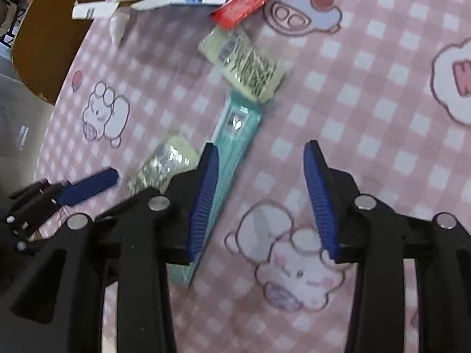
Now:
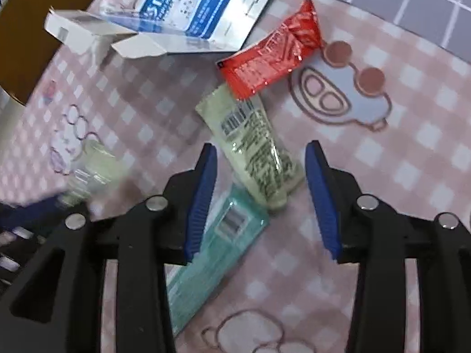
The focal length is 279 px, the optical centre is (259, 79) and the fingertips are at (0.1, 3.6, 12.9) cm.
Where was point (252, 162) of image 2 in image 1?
[243, 74]
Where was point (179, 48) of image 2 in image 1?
[177, 3]
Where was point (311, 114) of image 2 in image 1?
[282, 32]
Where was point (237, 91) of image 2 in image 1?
[226, 26]
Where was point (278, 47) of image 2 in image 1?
out of view
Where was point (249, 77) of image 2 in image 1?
[232, 15]
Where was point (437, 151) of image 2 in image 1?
[386, 39]
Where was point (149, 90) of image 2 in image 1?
[161, 50]
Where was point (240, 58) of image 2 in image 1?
[225, 7]
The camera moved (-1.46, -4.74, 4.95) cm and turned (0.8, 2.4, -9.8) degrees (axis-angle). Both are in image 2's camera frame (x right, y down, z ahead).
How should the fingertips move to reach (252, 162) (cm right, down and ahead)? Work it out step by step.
Match in image 1: (243, 74)
Lens distortion: small
With the camera's turn undone = (243, 74) rotated by (-0.8, -2.4, 9.8) degrees = (232, 74)
Shift in y = 74 - 162 = -88 px
Pixels from centre = 74 - 79 = -5 px
Depth = (focal length × move down - pixels from centre × move ahead) / shift = (279 × (-4.74) - (-5) × 4.95) / (-88) = (-1322.46 - (-24.75)) / (-88) = -1297.71 / (-88) = 14.7 cm
Right of the camera ≈ -0.4 cm
Down from the camera ≈ 4.6 cm
Offset = (right, down, depth) - fingertips = (-0.4, 4.6, 14.7) - (0.1, 3.6, 12.9) = (-0.5, 1.0, 1.8) cm
Between the fingers? no
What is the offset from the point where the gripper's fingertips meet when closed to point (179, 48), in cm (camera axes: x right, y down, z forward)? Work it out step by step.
Match in image 1: (177, 3)
Lens distortion: too large to triangulate
Depth ≈ 14.3 cm
Right of the camera = (x - centre x) × depth / focal length = (179 - 259) × 14.3 / 279 = -4.1 cm
Down from the camera = (y - centre y) × depth / focal length = (48 - 79) × 14.3 / 279 = -1.6 cm
Offset = (right, down, depth) - fingertips = (-4.1, -1.6, 14.3) - (0.1, 3.6, 12.9) = (-4.2, -5.2, 1.4) cm
Between the fingers? no
